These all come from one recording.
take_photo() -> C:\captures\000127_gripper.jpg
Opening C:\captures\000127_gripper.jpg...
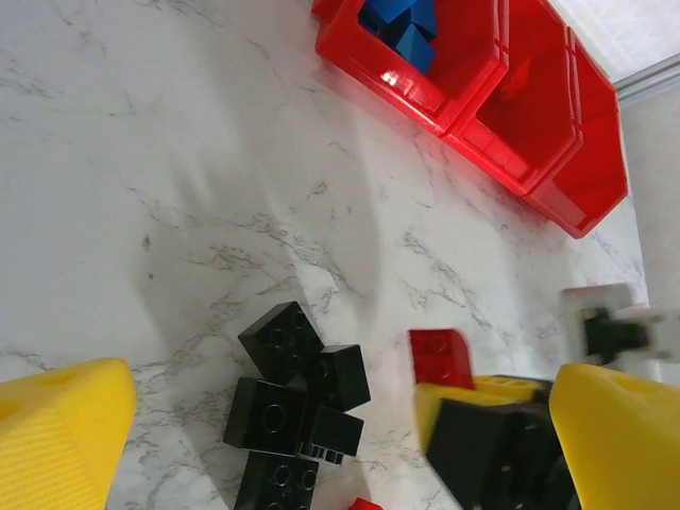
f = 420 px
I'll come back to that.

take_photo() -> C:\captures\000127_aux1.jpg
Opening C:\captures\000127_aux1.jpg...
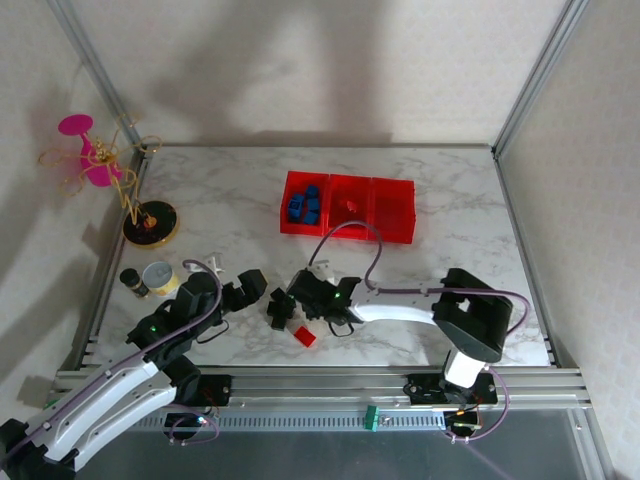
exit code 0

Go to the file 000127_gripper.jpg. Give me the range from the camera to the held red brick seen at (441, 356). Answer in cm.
25.7
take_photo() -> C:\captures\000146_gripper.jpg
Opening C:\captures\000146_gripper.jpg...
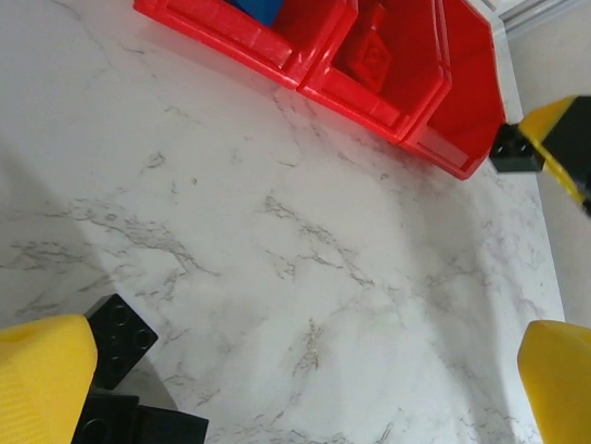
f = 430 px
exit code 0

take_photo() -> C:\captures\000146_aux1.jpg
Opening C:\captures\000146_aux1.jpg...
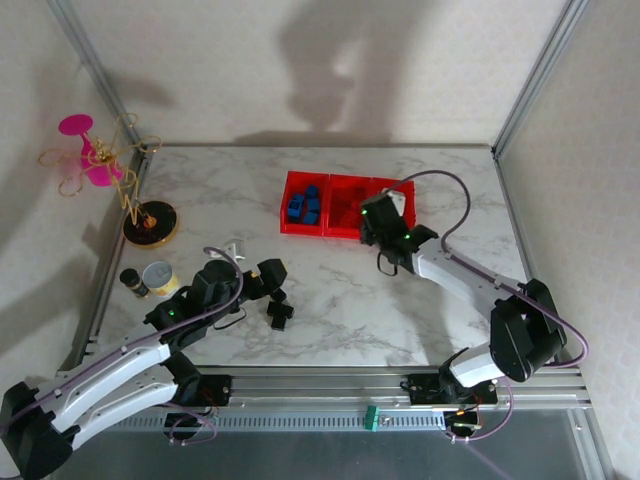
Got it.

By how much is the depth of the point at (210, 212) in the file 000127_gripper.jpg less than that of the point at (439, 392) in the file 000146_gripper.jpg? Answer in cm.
16.5
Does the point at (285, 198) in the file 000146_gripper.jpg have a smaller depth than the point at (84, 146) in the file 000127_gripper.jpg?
No
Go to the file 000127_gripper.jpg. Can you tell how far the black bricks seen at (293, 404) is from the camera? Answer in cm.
20.6
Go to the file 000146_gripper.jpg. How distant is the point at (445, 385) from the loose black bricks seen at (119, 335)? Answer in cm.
31.2
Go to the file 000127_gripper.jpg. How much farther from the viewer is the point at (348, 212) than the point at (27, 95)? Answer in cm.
10.6
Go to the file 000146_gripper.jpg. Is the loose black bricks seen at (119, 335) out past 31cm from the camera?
No
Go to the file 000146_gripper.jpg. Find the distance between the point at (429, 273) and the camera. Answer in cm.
42.0
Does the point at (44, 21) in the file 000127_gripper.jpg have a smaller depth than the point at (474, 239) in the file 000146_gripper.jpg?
Yes
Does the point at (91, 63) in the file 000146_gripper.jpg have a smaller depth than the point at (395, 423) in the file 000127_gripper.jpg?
Yes
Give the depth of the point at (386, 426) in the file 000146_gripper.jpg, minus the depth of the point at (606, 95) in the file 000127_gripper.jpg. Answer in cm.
-13.5
